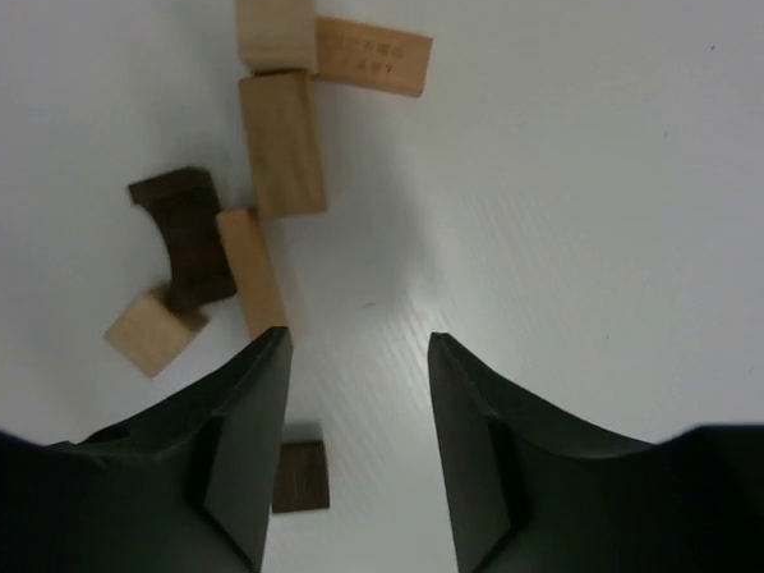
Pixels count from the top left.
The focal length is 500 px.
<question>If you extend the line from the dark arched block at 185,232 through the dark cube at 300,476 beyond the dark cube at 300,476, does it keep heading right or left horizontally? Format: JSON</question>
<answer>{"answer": "right"}</answer>
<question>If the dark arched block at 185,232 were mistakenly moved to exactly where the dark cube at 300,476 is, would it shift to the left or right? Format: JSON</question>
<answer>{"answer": "right"}</answer>
